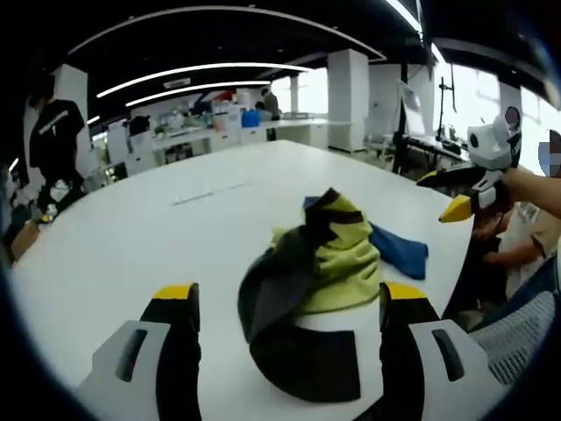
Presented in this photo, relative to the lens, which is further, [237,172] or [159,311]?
[237,172]

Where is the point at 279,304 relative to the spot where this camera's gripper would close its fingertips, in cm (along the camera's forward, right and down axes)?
(5.1, -0.6, 5.2)

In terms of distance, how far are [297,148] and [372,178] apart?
1.722 ft

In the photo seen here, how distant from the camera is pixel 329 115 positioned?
4.124 meters

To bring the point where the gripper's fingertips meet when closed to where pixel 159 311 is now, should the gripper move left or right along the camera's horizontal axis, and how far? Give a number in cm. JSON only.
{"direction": "left", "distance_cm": 6.1}

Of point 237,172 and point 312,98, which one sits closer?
point 237,172

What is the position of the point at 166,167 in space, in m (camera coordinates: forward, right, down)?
(0.836, -0.658, -0.211)

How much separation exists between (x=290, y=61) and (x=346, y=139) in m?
3.059

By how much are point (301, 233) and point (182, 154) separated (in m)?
4.800

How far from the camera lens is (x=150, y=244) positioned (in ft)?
1.021

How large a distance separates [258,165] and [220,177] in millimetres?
171

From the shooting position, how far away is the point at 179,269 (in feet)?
0.851

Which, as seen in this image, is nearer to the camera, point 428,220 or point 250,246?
point 250,246

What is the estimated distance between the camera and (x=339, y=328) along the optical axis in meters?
0.178

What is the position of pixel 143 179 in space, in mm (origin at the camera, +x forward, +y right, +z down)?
(711, -716, -137)

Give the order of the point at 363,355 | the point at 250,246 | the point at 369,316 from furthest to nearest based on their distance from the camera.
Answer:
1. the point at 250,246
2. the point at 369,316
3. the point at 363,355

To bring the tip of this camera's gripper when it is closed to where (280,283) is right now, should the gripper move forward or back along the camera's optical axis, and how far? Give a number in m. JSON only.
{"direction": "forward", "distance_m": 0.088}

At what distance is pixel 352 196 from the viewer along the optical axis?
0.475 metres

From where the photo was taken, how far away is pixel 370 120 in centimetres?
381.1

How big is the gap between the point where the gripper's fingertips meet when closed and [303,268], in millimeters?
114

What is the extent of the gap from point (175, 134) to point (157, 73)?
1.830 meters

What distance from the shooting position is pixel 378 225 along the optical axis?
1.155 ft

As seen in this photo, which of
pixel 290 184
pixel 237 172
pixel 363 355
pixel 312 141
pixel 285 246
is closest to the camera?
pixel 363 355

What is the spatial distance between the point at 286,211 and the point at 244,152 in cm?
67.9

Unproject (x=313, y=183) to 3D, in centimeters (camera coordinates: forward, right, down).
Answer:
(55.1, 7.7, -7.0)

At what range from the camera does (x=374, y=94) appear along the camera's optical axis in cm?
378.4

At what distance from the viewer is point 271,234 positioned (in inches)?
13.48
